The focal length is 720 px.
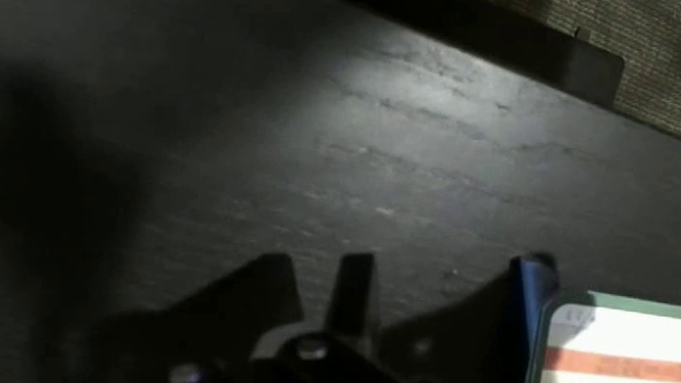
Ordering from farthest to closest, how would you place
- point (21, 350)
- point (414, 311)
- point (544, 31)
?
point (544, 31), point (414, 311), point (21, 350)

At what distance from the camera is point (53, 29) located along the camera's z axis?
16.9 centimetres

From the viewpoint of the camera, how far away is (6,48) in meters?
0.167

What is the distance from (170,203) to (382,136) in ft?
0.178

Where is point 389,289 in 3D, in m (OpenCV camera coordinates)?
(0.013, 0.026, 0.192)

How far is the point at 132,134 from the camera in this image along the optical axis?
17.4 cm

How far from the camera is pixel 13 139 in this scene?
0.555ft

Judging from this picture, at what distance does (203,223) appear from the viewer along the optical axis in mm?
180

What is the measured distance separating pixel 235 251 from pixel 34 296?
0.045 metres

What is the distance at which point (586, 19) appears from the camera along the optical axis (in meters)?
0.932

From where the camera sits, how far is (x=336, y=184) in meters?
0.186

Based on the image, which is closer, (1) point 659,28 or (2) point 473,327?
(2) point 473,327

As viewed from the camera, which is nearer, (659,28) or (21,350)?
(21,350)

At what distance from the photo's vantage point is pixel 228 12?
0.176 m

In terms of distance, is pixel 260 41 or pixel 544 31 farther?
pixel 544 31

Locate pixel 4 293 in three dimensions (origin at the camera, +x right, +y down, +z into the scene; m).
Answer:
(-0.074, 0.023, 0.172)

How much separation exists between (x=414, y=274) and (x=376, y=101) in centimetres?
4.7

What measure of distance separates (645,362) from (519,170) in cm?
7.4

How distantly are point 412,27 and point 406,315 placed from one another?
77 mm

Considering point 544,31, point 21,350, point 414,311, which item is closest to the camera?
point 21,350

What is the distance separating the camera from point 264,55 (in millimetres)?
179

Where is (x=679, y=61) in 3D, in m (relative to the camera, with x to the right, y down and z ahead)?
(0.479, -0.186, 0.968)
